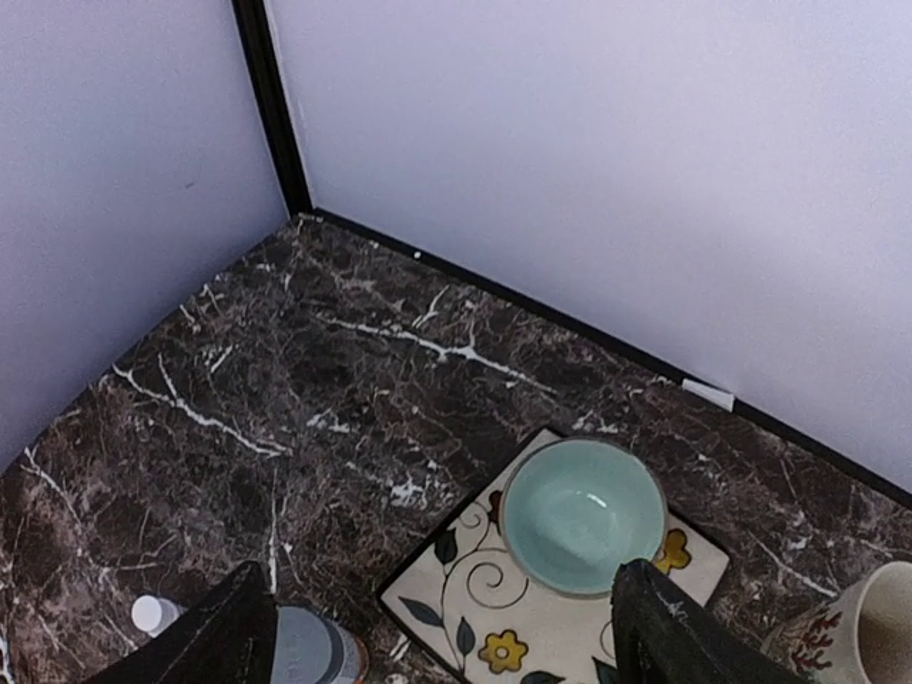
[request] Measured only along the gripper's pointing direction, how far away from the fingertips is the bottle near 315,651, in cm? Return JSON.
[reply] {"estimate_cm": 7.0}
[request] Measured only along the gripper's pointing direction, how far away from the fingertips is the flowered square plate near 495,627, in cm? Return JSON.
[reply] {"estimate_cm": 13.4}
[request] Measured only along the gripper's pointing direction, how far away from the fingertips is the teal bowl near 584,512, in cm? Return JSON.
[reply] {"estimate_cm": 19.3}
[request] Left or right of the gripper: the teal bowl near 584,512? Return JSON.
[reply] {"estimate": "right"}
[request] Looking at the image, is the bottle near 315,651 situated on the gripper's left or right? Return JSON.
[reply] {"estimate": "left"}
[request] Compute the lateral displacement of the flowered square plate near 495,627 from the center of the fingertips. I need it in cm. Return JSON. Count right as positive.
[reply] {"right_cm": 3.8}
